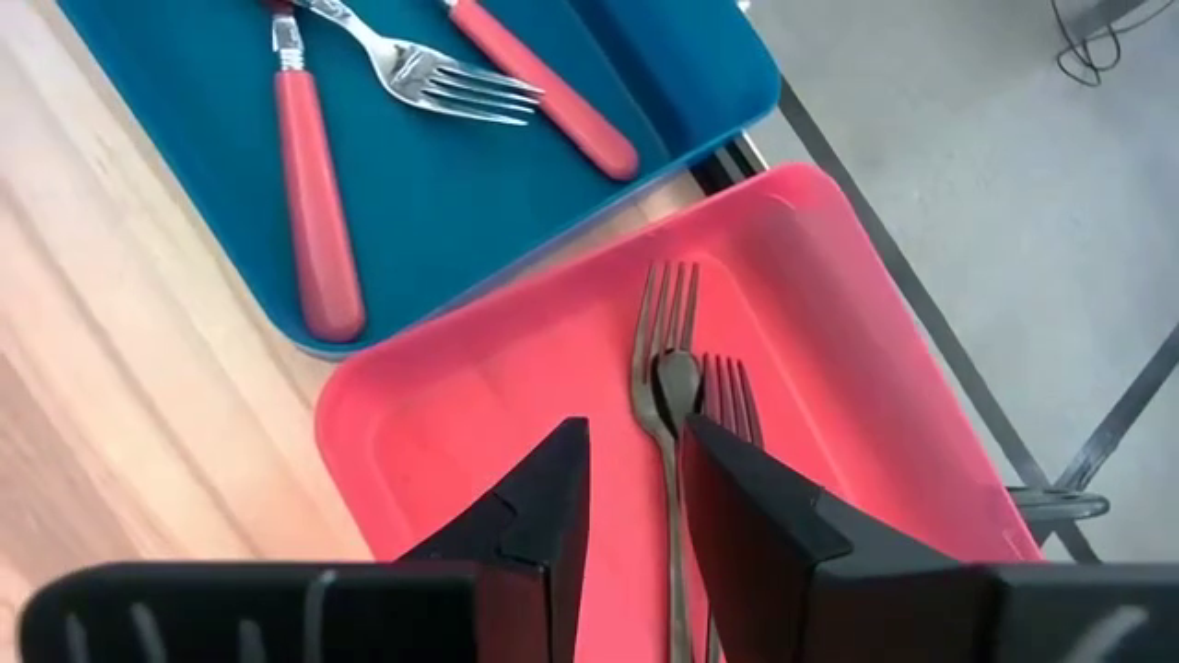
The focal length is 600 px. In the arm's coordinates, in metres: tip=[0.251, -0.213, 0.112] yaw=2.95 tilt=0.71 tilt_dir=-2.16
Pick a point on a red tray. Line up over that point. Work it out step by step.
Red tray: at (461, 424)
Spot straight below the gripper: (510, 473)
Offset right in the image ≈ -0.019 m
Offset up in the image ≈ 0.017 m
Image right, in the arm's axes = (cos(yaw), sin(yaw)) = (cos(2.95), sin(2.95)) = (-0.982, 0.190)
Image up, in the arm's axes = (-sin(yaw), cos(yaw)) = (-0.190, -0.982)
Move = offset right × image right + offset up × image up = -0.019 × (-0.982, 0.190) + 0.017 × (-0.190, -0.982) = (0.015, -0.020) m
New position = tip + move = (0.251, -0.213) + (0.015, -0.020) = (0.266, -0.233) m
Length of the move = √(0.015² + (-0.020)²) = 0.025 m
Lined up already (within 0.02 m)? 0.025 ≥ 0.02, so no
